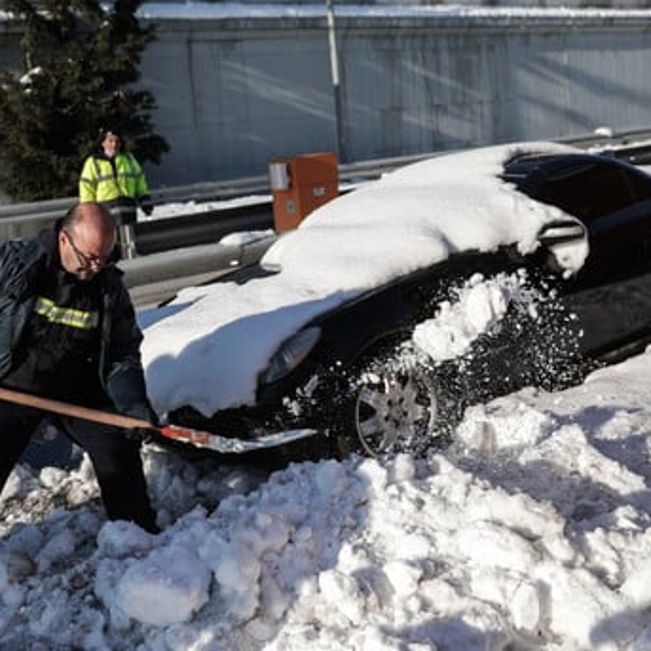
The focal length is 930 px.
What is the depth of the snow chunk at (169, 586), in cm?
317.8
